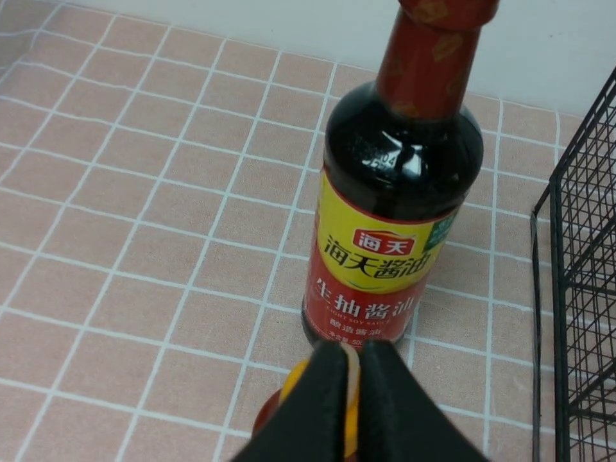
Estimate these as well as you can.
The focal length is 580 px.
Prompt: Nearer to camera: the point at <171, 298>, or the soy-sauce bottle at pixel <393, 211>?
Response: the soy-sauce bottle at pixel <393, 211>

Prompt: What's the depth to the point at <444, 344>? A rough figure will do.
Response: 35 cm

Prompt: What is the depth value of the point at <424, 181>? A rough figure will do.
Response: 21 cm

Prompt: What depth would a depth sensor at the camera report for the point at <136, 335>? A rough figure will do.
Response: 34 cm

